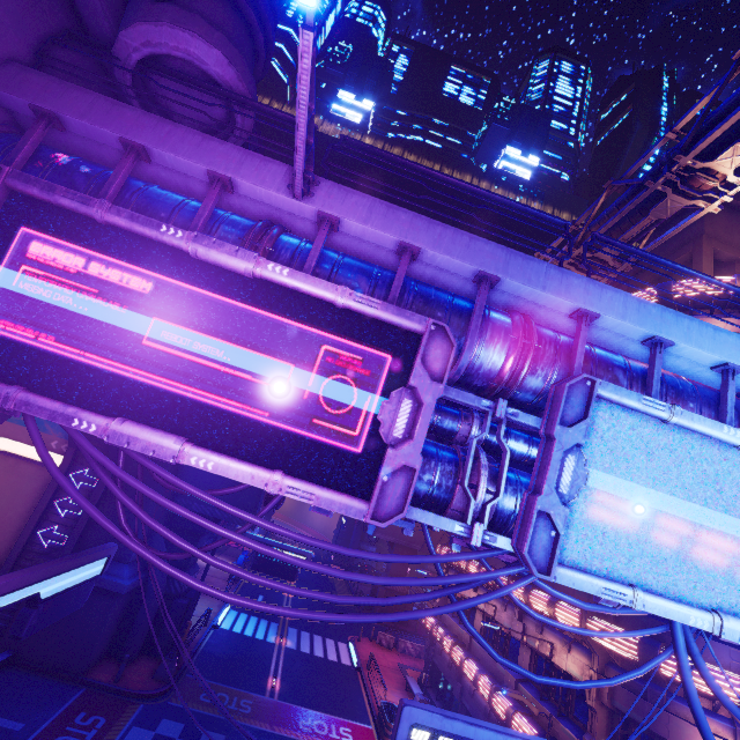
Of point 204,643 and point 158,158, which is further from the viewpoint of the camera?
point 204,643

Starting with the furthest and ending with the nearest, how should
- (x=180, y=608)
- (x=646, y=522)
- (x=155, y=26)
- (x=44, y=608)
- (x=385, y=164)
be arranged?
(x=385, y=164) → (x=180, y=608) → (x=44, y=608) → (x=155, y=26) → (x=646, y=522)

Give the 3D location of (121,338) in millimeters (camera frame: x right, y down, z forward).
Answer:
(-3496, -448, 5215)

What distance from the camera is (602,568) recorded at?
554 centimetres

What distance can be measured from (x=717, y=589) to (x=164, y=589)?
23669 millimetres

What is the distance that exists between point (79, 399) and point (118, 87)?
7899mm

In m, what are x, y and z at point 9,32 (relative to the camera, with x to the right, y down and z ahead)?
(-6.01, -5.63, 6.18)

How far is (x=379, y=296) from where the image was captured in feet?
21.2

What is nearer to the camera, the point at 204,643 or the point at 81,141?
the point at 81,141

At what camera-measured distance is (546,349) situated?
6691mm

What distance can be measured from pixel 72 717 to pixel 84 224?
64.6 ft

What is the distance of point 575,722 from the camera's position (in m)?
14.1

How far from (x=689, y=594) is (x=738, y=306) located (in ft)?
48.5

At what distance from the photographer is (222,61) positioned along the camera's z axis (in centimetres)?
687

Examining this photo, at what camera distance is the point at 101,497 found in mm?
18938

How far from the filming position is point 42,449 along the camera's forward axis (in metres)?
5.89

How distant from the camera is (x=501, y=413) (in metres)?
6.61

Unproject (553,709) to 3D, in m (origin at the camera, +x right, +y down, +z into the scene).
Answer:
(7.37, 13.65, 14.88)

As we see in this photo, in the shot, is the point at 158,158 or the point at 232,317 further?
the point at 158,158

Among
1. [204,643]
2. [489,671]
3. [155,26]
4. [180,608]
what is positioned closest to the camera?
[155,26]

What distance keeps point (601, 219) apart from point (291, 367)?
16.0 meters

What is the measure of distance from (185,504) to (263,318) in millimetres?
21087

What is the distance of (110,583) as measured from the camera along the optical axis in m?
17.5
